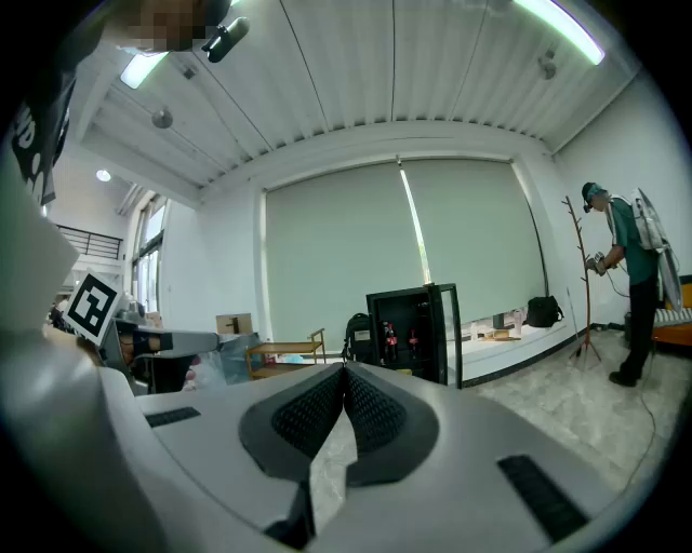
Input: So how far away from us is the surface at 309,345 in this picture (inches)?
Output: 53.3 in
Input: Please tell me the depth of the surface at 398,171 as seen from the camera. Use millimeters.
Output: 1725 mm
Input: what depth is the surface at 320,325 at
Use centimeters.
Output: 167.8 cm
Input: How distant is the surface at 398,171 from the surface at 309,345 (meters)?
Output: 2.141 m
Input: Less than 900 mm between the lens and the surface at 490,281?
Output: No
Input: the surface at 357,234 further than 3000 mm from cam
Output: No
